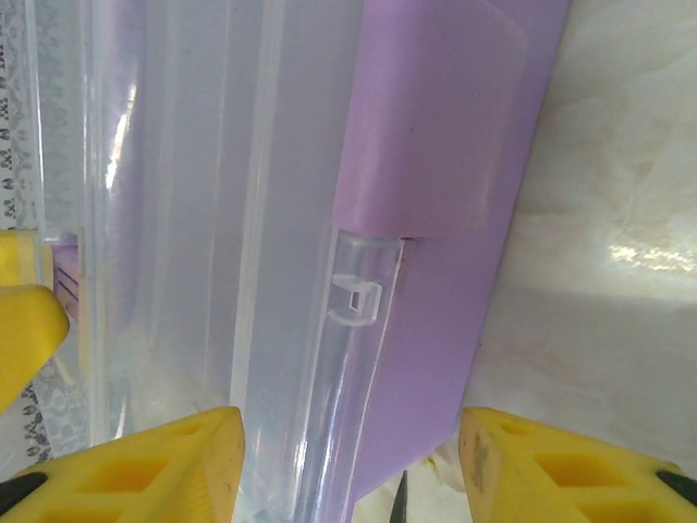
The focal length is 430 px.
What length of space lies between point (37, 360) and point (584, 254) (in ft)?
0.512

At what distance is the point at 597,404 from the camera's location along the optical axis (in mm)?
133

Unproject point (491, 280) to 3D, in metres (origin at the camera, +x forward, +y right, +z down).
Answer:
(0.155, 0.052, 0.005)

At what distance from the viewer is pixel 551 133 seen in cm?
13.6

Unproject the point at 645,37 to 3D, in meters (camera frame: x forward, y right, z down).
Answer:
(0.116, 0.081, -0.063)

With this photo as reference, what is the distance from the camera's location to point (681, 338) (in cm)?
11.6

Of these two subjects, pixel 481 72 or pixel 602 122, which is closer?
pixel 481 72

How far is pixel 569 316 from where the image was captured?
13.7 cm

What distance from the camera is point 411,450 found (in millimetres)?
150

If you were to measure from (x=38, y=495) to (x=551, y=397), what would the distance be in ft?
0.462

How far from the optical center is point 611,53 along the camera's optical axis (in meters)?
0.122

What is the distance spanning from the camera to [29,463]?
0.571 metres

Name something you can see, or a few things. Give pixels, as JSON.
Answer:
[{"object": "purple wall", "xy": [436, 163]}, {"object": "clear lid", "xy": [185, 218]}]

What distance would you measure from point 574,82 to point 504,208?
0.141 feet

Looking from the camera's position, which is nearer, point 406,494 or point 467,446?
point 467,446

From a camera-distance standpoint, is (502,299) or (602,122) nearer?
(602,122)

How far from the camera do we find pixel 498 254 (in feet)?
0.496

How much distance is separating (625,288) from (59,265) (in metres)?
0.219
